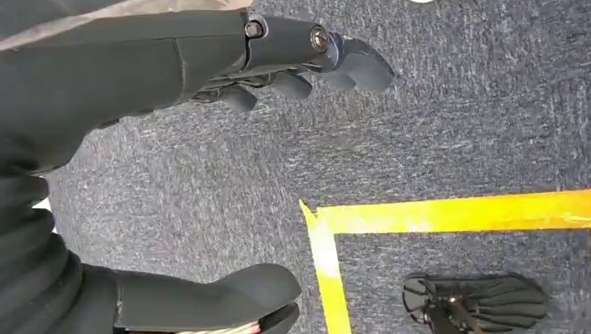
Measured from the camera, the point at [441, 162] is 24.7 in away.
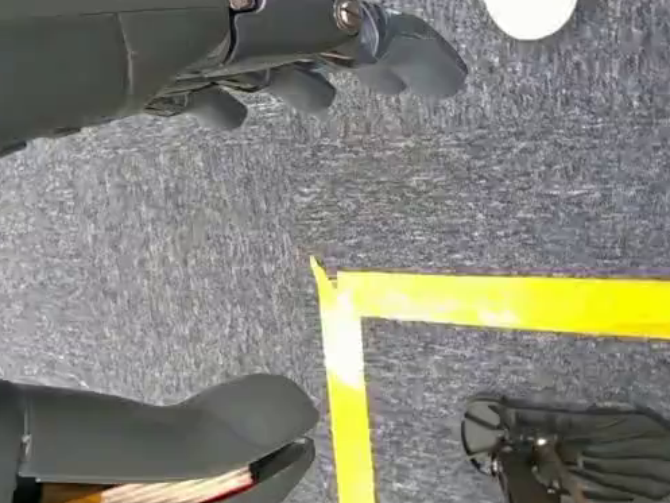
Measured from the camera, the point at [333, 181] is 29.6 in away.
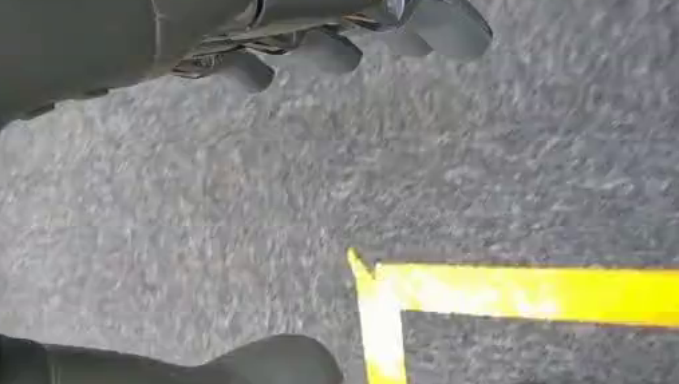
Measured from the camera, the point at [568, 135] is 24.3 in away.
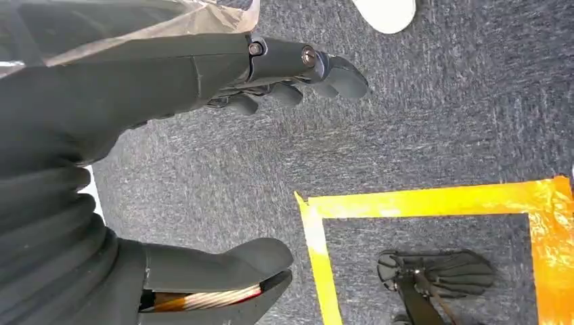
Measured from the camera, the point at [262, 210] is 35.1 in away.
